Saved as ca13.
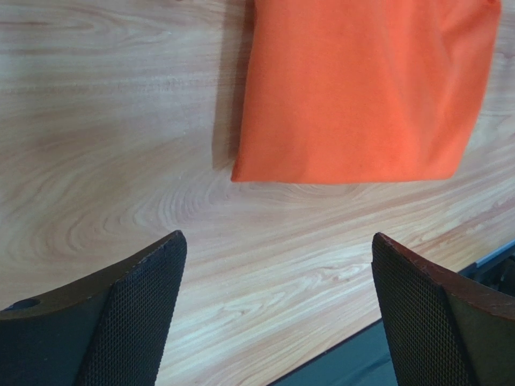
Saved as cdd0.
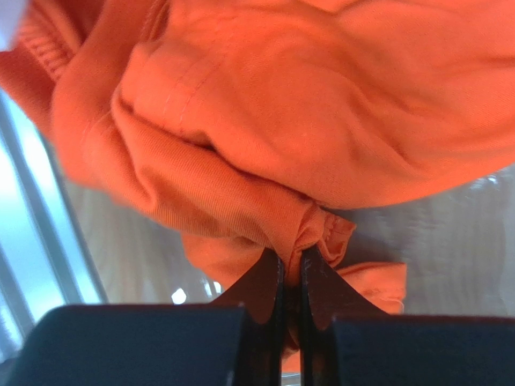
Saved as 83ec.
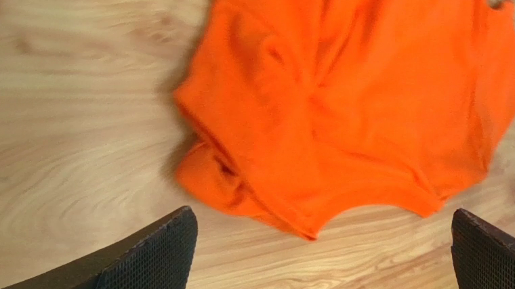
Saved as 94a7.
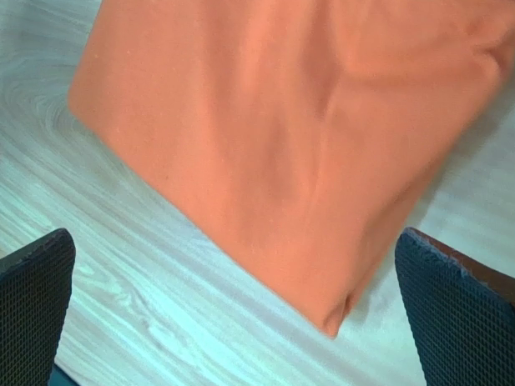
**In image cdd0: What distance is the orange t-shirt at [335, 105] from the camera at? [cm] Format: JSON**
{"result_cm": 12.2}

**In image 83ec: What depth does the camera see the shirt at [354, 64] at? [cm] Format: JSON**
{"result_cm": 36.0}

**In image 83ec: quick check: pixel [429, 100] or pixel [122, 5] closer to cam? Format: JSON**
{"result": "pixel [122, 5]"}

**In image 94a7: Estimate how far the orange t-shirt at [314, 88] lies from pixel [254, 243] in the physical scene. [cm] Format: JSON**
{"result_cm": 7.9}

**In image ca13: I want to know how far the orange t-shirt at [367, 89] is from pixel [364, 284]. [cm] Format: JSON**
{"result_cm": 18.2}

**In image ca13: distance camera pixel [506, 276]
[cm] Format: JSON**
{"result_cm": 45.4}

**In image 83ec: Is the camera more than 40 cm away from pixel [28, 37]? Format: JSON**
{"result": false}

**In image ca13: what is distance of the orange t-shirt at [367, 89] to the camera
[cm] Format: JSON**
{"result_cm": 20.4}

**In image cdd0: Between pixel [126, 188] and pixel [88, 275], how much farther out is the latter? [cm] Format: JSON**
{"result_cm": 6.9}

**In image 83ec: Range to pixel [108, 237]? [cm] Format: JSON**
{"result_cm": 27.0}

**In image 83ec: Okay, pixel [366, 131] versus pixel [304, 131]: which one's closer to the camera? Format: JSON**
{"result": "pixel [304, 131]"}

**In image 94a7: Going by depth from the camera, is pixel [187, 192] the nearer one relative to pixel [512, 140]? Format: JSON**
{"result": false}

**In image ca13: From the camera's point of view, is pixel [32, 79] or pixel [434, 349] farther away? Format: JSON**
{"result": "pixel [32, 79]"}

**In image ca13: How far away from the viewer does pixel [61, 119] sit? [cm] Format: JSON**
{"result_cm": 15.1}

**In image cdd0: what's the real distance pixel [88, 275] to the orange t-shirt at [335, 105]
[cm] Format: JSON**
{"result_cm": 15.6}

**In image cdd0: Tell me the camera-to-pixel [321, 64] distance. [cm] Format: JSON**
{"result_cm": 12.5}

